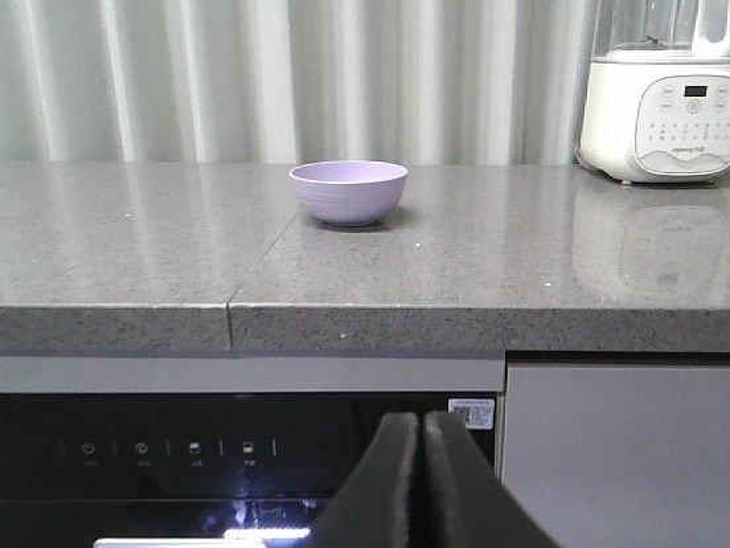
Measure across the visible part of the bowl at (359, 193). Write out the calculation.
Real size ~ 11.1 cm
Endpoints: (298, 193), (401, 193)
Size in pixels = 401 - 298 = 103 px
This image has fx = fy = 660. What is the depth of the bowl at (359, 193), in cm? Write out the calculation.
Distance = focal length * real size / size in pixels = 660 * 11.1 / 103 = 71.1 cm
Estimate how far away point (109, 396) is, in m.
0.566
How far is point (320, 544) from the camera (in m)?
0.075
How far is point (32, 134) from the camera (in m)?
1.161
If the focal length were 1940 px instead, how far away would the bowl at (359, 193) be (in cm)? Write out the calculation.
Distance = focal length * real size / size in pixels = 1940 * 11.1 / 103 = 209.1 cm
